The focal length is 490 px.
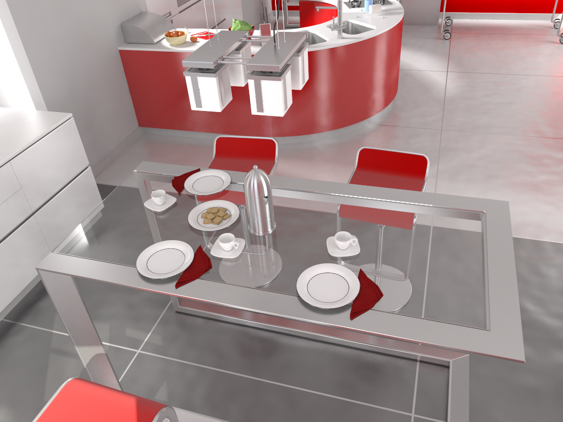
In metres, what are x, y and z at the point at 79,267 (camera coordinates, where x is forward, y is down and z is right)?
(1.83, 0.21, -0.76)

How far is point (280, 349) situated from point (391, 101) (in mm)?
3295

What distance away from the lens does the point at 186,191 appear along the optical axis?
7.21 ft

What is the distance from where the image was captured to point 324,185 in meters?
2.16

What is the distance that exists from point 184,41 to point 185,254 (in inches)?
120

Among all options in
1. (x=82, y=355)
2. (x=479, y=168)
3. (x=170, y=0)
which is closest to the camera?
(x=82, y=355)

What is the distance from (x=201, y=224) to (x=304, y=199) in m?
0.45

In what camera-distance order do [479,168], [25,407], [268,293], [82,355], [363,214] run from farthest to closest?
[479,168] > [25,407] > [82,355] > [363,214] > [268,293]

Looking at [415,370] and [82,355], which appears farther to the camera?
[415,370]

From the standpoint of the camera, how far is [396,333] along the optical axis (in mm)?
1483

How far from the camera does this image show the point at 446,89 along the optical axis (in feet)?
17.5

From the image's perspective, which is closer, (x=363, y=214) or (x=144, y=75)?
(x=363, y=214)

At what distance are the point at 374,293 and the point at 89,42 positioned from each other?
351 centimetres

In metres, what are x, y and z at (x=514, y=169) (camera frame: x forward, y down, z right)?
(3.97, -0.34, 1.89)

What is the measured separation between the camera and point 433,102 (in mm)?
5081

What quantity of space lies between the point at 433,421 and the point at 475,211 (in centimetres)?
105

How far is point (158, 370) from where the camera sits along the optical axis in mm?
2629

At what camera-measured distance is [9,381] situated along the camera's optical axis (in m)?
2.63

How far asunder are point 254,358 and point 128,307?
903mm

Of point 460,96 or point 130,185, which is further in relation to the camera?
point 460,96

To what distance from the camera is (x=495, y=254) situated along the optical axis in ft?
5.69

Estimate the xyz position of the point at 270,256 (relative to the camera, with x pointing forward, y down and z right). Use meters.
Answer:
(1.81, 0.17, -0.04)

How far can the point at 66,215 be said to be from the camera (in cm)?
336
